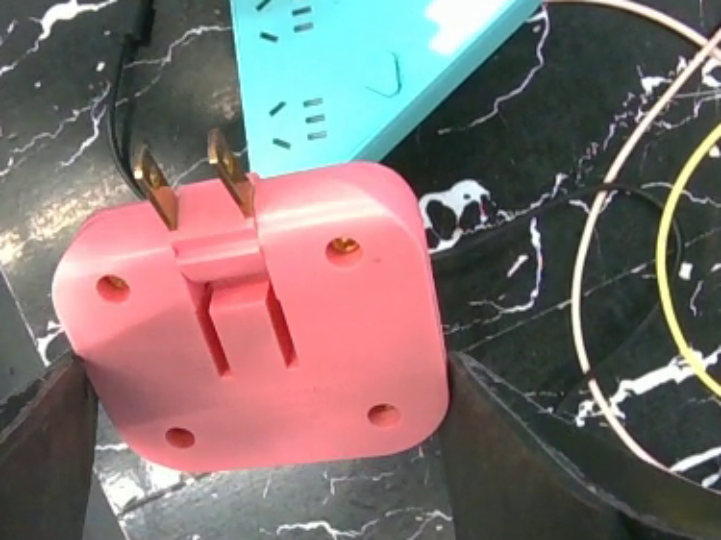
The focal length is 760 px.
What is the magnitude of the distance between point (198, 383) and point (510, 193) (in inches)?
8.29

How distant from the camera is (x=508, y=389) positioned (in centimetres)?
12.4

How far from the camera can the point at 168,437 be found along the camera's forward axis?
0.466ft

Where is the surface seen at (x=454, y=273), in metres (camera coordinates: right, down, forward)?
(0.038, 0.002, 0.315)

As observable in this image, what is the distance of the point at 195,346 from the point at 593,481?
0.069 metres

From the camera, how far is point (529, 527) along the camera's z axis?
3.68 inches

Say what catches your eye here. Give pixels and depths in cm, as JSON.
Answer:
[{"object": "pink square plug", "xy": [262, 310], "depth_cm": 12.2}]

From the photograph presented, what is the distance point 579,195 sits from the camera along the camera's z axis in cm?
31.3

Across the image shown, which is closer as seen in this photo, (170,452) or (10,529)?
(10,529)

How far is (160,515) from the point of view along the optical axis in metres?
0.316

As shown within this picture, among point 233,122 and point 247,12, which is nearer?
point 247,12

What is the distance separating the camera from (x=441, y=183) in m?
0.317

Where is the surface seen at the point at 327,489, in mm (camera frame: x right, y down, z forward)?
(-14, 91, 315)

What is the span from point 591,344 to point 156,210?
236 mm

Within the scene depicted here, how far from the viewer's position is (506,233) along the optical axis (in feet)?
1.035

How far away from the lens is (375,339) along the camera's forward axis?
0.127 meters

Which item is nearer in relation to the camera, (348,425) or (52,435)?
(52,435)

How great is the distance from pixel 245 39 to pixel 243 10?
0.037ft
